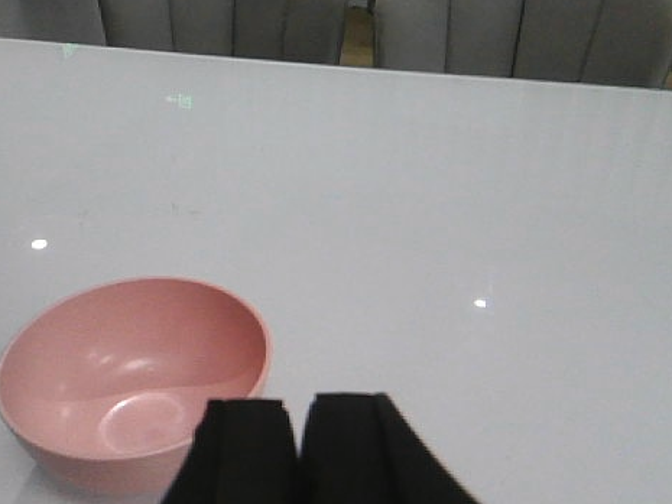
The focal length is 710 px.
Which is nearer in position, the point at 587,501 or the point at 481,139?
the point at 587,501

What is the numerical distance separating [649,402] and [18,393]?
345 millimetres

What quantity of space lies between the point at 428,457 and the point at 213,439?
0.030 metres

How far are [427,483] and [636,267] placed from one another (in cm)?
49.4

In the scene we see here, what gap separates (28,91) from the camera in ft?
2.668

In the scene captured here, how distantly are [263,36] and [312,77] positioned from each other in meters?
0.547

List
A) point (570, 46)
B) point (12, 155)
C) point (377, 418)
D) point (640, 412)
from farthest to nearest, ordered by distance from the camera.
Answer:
point (570, 46)
point (12, 155)
point (640, 412)
point (377, 418)

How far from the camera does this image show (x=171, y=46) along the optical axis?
1.388 meters

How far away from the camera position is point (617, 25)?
3.840 feet

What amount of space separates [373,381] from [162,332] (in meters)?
0.128

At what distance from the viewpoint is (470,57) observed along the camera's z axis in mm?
1280

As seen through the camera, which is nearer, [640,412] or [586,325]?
[640,412]

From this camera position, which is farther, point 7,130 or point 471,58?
point 471,58

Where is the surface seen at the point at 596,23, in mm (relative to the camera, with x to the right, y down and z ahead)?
(419, -370, 1201)

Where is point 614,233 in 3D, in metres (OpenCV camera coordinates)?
(0.217, -0.015, 0.580)

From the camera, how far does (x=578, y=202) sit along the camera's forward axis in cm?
62.1

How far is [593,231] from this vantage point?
1.906 ft

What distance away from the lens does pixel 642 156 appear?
69.8 centimetres

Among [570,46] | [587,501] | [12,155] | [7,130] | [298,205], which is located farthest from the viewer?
[570,46]

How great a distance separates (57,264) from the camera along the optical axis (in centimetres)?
51.5

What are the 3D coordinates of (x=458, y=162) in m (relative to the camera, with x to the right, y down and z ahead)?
(0.115, -0.084, 0.680)

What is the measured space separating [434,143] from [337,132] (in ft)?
0.323

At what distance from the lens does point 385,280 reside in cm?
51.3
